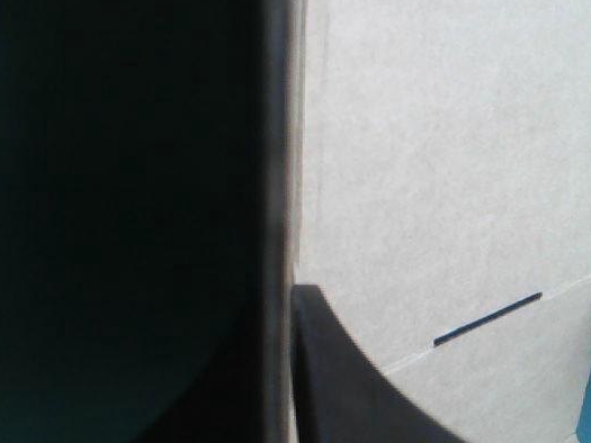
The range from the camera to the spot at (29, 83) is 99 mm.
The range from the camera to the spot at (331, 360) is 88 mm.
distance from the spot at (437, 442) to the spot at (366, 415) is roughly 10 mm
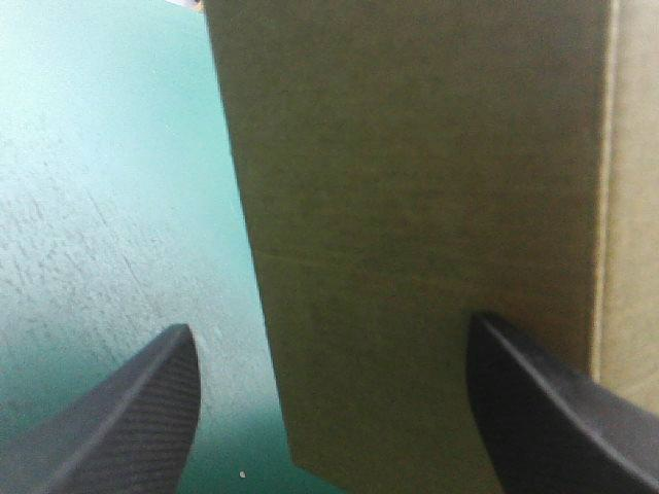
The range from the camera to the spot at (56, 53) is 468 mm.
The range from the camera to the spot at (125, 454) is 81 mm.
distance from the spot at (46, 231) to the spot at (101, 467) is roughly 315 mm
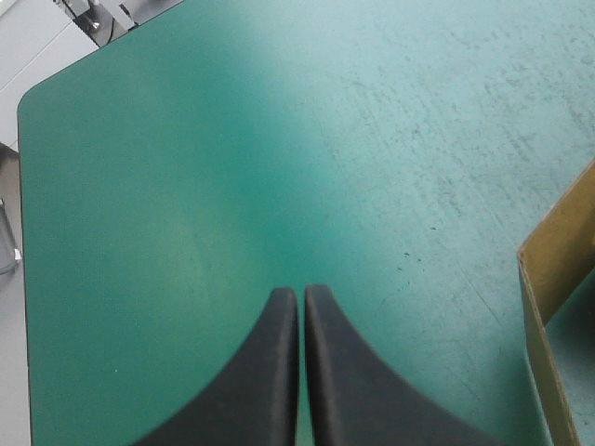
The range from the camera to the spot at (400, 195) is 386 mm.
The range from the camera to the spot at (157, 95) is 525 mm.
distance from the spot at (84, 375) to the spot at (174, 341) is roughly 89 mm
